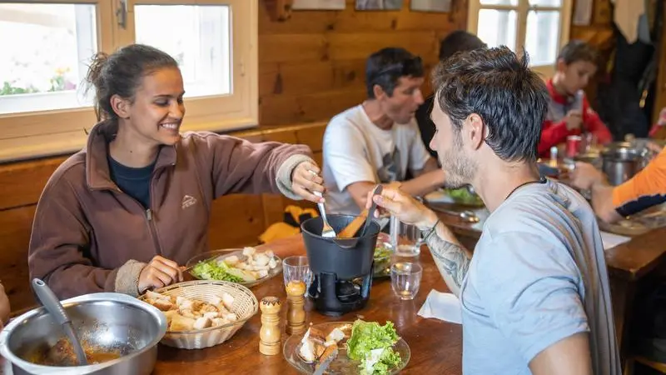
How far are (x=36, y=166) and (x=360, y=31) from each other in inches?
71.6

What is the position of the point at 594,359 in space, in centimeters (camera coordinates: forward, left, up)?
(132, -50, -33)

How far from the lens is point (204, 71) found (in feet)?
9.78

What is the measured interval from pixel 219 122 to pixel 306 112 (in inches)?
21.5

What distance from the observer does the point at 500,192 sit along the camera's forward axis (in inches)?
54.1

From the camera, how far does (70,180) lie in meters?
1.93

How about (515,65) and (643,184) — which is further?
(643,184)

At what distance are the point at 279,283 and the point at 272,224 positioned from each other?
4.39 ft

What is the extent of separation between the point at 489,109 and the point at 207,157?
1192 millimetres

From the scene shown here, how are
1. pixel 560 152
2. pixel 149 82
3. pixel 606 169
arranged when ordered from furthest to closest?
pixel 560 152, pixel 606 169, pixel 149 82

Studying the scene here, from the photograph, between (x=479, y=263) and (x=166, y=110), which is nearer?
(x=479, y=263)

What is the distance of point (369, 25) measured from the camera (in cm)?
359

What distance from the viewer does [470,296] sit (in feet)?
4.17

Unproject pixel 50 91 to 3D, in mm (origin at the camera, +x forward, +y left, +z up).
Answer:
(2455, 1000, 340)

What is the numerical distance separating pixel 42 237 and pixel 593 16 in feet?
15.9

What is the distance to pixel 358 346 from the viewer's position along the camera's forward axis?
1461mm

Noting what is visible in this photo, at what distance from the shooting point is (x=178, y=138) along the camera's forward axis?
2107 mm

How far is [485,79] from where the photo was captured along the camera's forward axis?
4.31ft

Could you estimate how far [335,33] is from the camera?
135 inches

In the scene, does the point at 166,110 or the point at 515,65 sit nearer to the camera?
the point at 515,65

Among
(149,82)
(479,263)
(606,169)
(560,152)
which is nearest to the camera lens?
(479,263)

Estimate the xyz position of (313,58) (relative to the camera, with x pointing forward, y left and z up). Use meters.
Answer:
(3.34, 0.09, 0.62)

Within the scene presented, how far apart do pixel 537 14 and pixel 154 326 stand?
14.3ft
